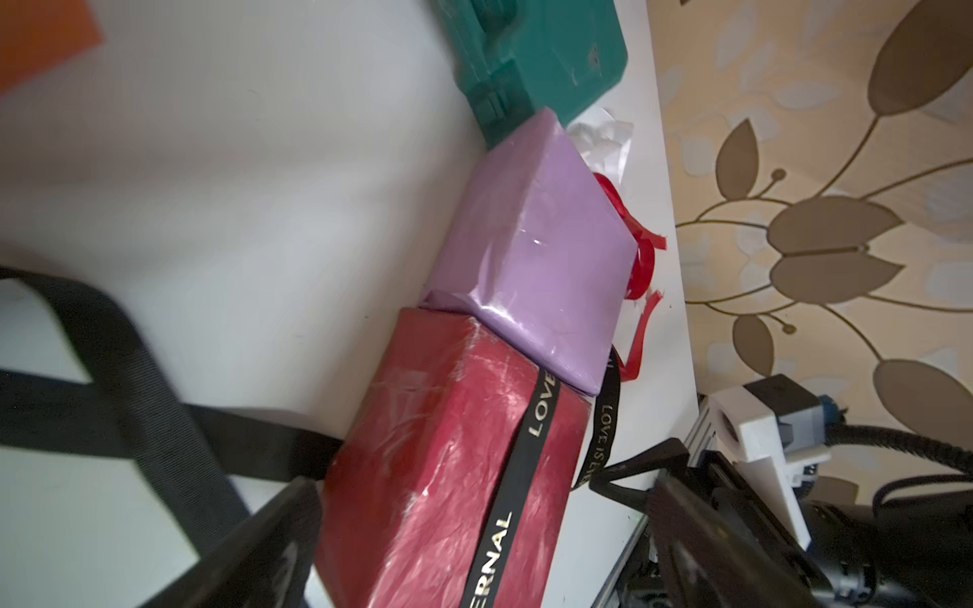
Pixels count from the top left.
- nearer jaws the dark red box at <413, 473> vs the lilac box at <535, 260>: The dark red box.
